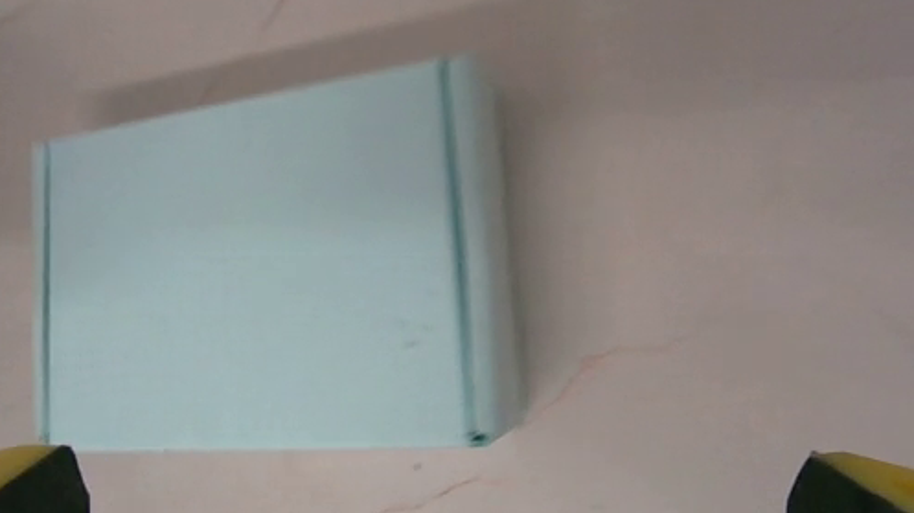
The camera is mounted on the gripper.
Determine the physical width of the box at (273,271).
10.2 centimeters

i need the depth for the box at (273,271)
Maybe 20.6 centimeters.

